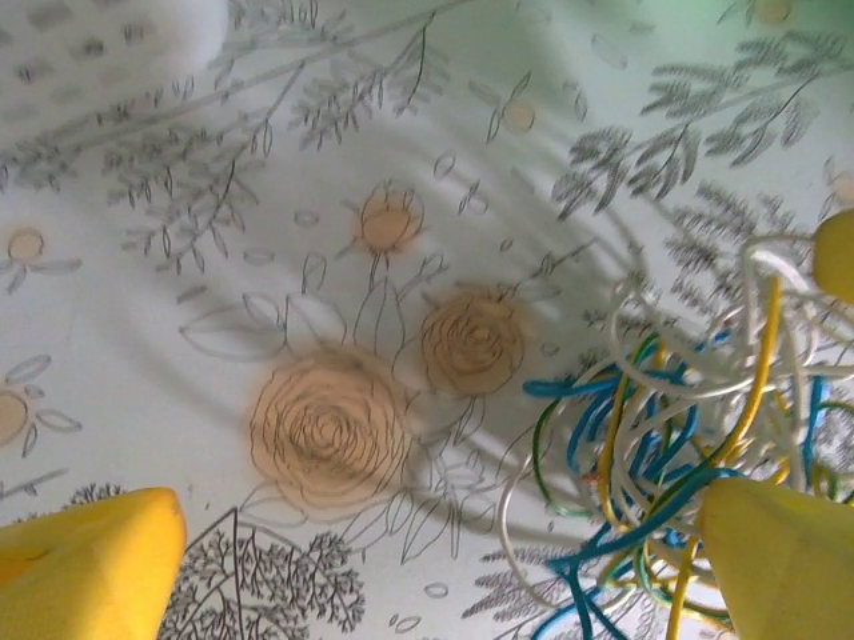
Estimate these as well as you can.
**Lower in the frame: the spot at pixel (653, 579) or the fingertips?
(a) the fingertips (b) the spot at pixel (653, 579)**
b

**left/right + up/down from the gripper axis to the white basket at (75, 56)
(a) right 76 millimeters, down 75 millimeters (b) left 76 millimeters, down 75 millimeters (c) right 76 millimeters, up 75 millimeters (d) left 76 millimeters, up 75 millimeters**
d

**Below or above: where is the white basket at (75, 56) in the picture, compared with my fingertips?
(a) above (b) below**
a

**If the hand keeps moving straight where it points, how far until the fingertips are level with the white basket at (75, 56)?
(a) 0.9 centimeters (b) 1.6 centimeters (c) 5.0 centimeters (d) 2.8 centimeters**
c

